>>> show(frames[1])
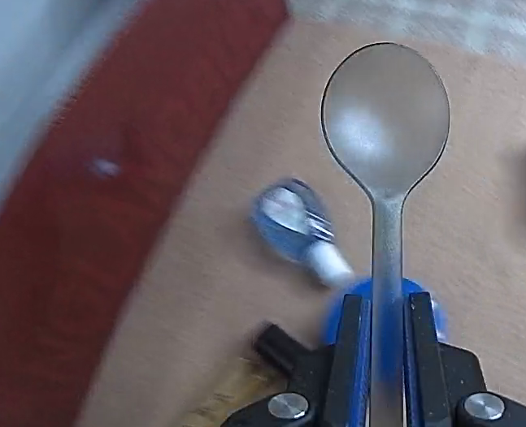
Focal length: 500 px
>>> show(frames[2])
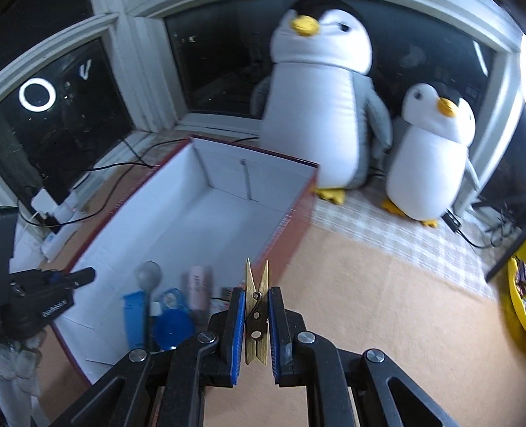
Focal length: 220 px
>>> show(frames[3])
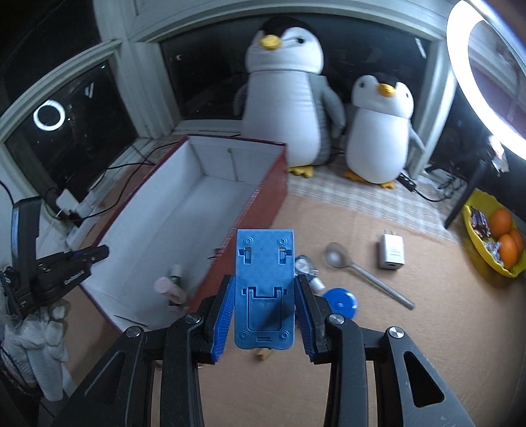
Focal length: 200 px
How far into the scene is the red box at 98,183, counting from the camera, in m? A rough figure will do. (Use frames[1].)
0.22m

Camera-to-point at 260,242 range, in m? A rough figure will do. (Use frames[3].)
0.13m

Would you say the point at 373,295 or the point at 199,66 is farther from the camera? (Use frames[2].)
the point at 199,66

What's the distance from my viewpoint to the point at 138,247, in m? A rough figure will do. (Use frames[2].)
0.28m

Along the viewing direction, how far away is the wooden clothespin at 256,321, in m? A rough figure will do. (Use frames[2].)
0.10m

